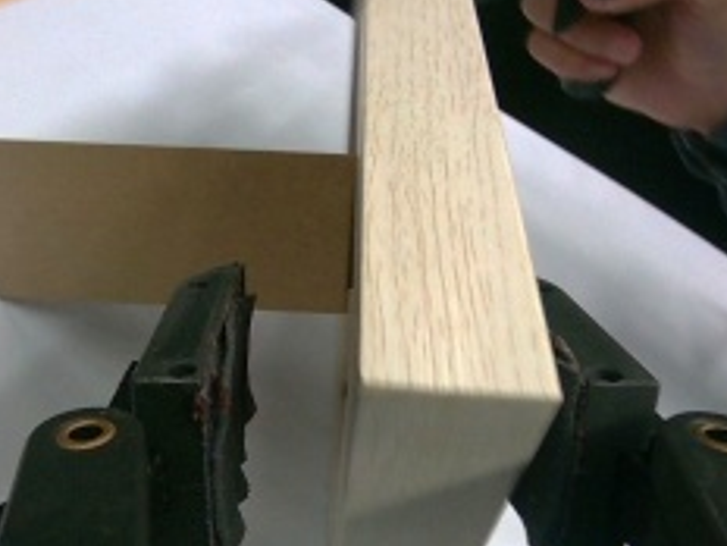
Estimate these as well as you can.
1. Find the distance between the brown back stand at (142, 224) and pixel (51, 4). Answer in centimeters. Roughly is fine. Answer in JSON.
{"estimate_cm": 24}
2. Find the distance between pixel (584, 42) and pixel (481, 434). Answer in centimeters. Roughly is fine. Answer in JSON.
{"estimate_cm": 25}
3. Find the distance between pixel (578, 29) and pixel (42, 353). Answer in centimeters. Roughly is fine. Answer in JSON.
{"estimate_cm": 25}
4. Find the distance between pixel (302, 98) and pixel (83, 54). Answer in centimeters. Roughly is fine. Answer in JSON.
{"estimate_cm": 14}
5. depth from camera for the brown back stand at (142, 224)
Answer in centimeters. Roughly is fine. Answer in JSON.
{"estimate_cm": 24}
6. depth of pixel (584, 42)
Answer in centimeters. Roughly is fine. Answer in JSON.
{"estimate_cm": 29}
